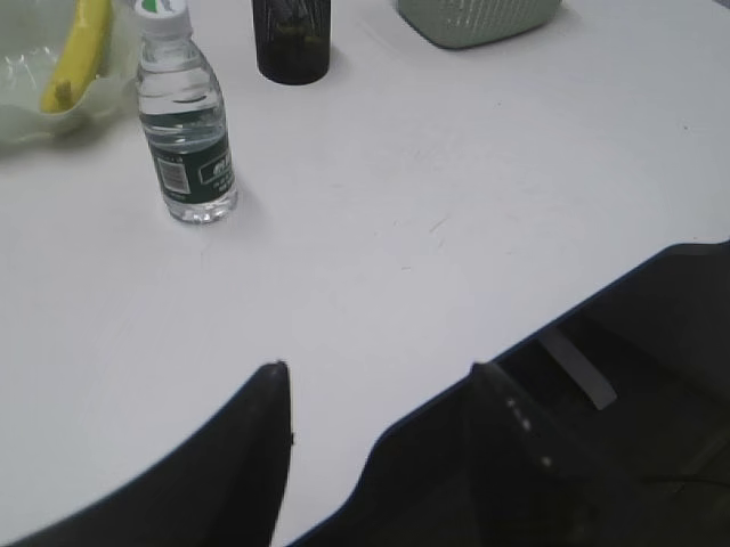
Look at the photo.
Give the along-axis distance from the fingertip plane to the bottle. [cm] Use a full sentence. The fingertips would draw level with the bottle after a forward move of 29.3 cm.
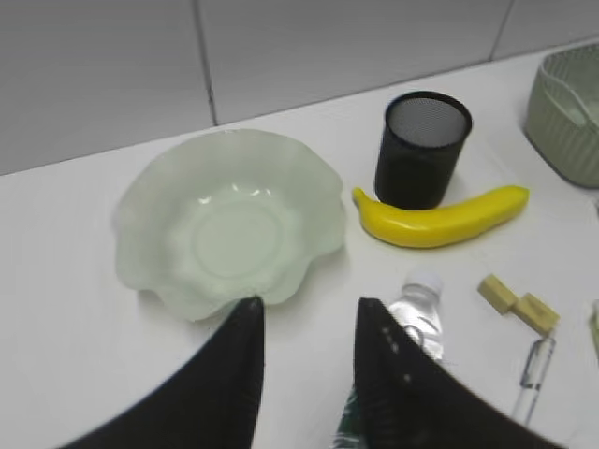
Give the along-axis distance from the fingertip plane to the wavy green plate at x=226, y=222. [cm] Use a full sentence. The fingertips would draw level with the wavy green plate after a forward move of 34.2 cm.
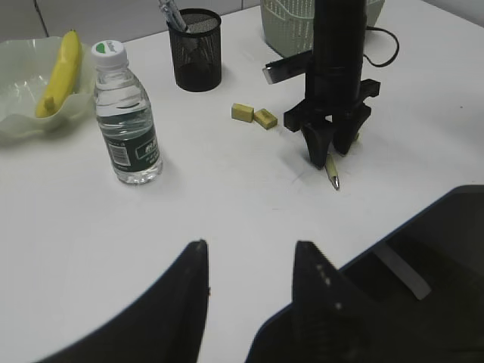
Give the along-axis distance from the fingertip plane to the bottle. [cm] Use a full sentence. The fingertips would draw level with the bottle after a forward move of 28.3 cm.
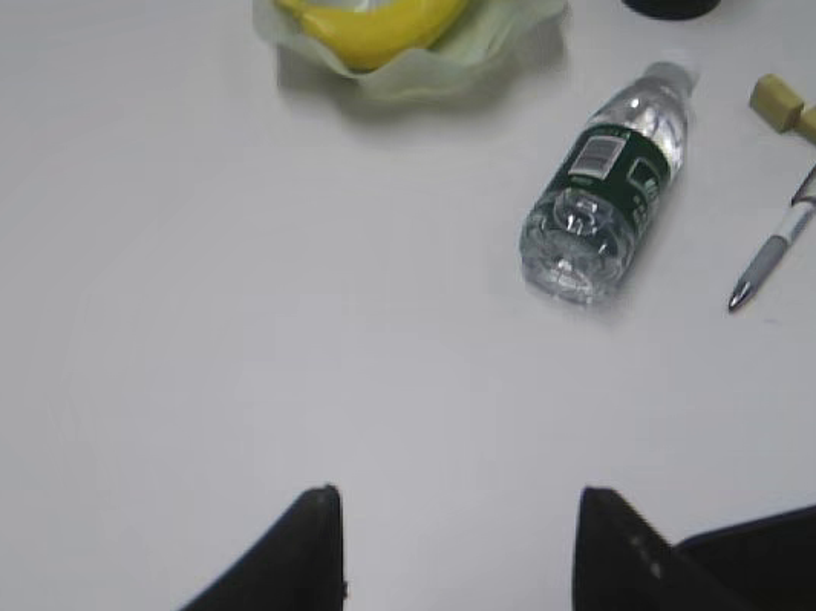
Give the along-axis distance from the fingertip plane to the bottle. [cm] Use a full sentence. The fingertips would draw level with the bottle after a forward move of 28.2 cm.
